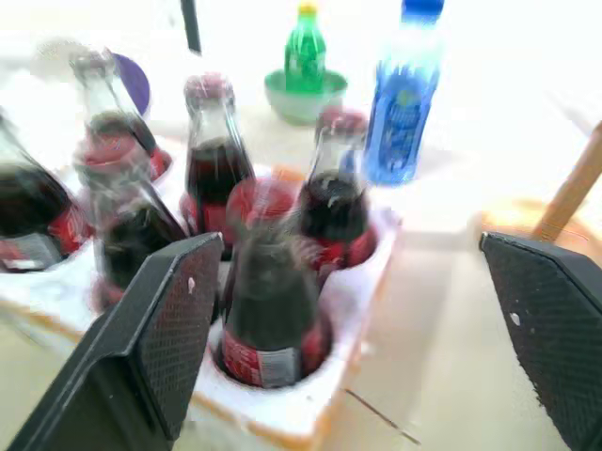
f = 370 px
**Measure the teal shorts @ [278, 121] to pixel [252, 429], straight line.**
I can't find the teal shorts in this picture.

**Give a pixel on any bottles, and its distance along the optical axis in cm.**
[273, 281], 14.6 cm

